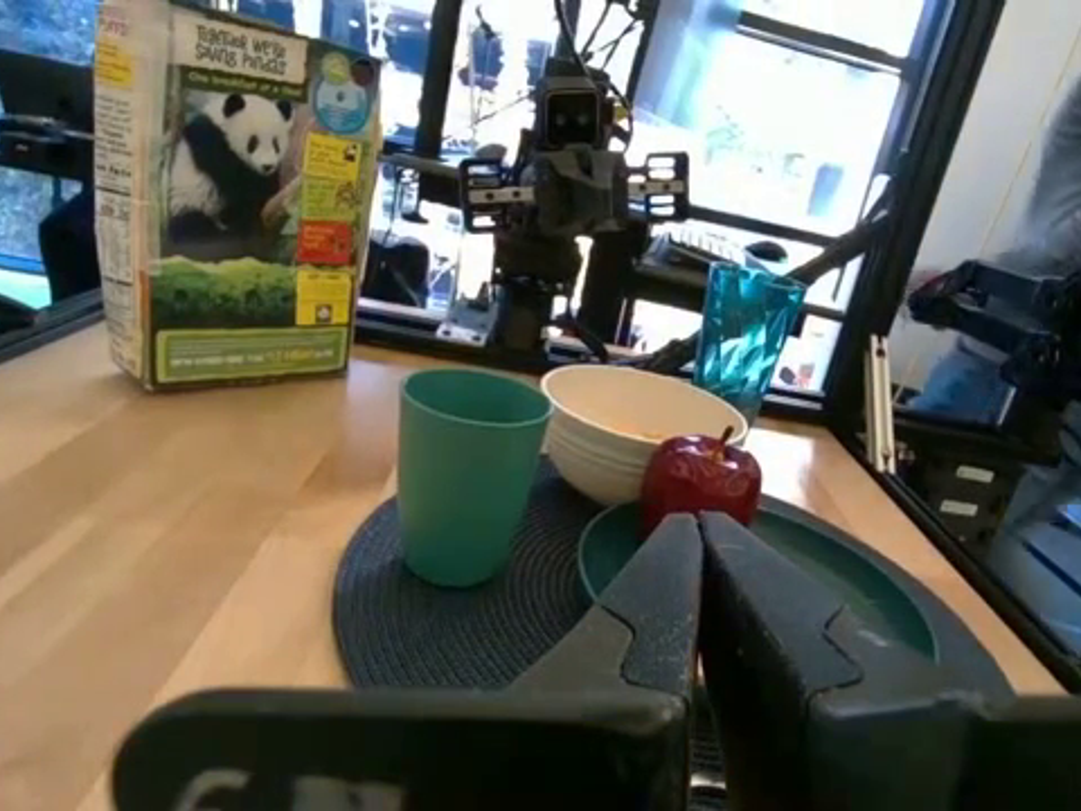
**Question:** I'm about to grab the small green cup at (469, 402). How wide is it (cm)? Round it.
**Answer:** Approx. 7 cm.

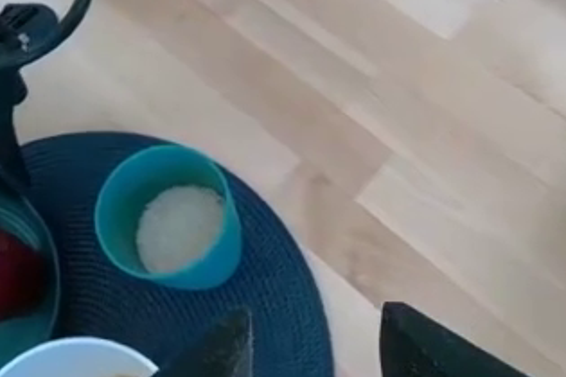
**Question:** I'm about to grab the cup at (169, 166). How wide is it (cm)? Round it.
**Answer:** Approx. 8 cm.

